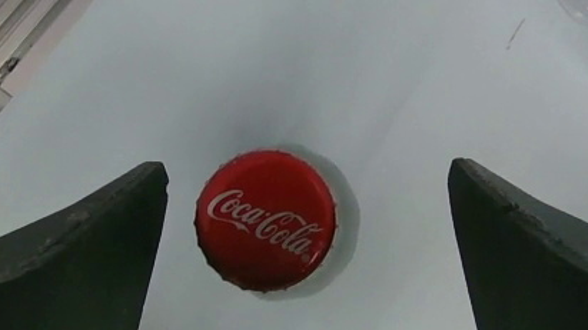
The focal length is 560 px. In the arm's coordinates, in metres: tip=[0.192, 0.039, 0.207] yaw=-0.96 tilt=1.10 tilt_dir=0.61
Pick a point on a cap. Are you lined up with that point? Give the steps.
Cap: at (268, 206)
Where the gripper would land if lowered straight down: (305, 177)
Gap right in the image ~ -0.011 m
Gap up in the image ~ -0.008 m
Image right, in the arm's axes = (cos(yaw), sin(yaw)) = (cos(-0.96), sin(-0.96)) = (0.574, -0.819)
Image up, in the arm's axes = (-sin(yaw), cos(yaw)) = (0.819, 0.574)
Move = gap right * image right + gap up * image up = -0.011 * (0.574, -0.819) + (-0.008) * (0.819, 0.574) = (-0.013, 0.004) m
Goal = tip + move = (0.192, 0.039) + (-0.013, 0.004) = (0.179, 0.043) m
Distance to move = sqrt((-0.013)**2 + 0.004**2) = 0.014 m
Lined up (within 0.02 m)? 0.014 < 0.02, so yes
